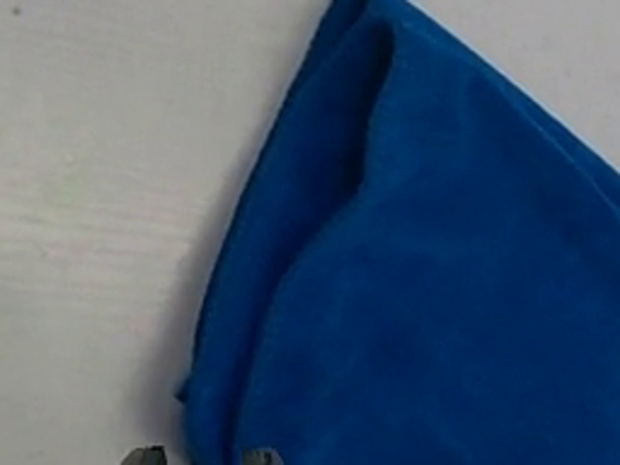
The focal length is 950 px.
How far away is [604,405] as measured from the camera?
32.4 cm

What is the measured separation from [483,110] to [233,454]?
12.9cm

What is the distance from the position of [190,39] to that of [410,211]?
0.082m

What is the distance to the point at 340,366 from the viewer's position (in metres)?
0.271

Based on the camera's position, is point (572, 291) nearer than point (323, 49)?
No

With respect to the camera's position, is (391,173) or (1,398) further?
(391,173)

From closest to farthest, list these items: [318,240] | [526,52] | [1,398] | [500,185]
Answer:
[1,398]
[318,240]
[500,185]
[526,52]

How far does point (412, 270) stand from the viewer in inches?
11.27

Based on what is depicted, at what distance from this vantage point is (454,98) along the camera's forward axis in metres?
0.288

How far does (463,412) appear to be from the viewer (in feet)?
0.962

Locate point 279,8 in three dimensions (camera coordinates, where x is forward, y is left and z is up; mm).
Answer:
(282, 9, 65)

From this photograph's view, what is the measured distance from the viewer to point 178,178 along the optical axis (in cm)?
26.0

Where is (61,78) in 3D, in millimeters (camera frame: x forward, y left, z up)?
(246, 65, 40)

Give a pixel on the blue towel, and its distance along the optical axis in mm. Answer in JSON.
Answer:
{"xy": [534, 393], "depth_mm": 308}

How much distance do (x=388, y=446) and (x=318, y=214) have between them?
7.2 cm

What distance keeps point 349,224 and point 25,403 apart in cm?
10.4

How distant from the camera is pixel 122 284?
248 millimetres

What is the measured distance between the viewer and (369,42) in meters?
0.275
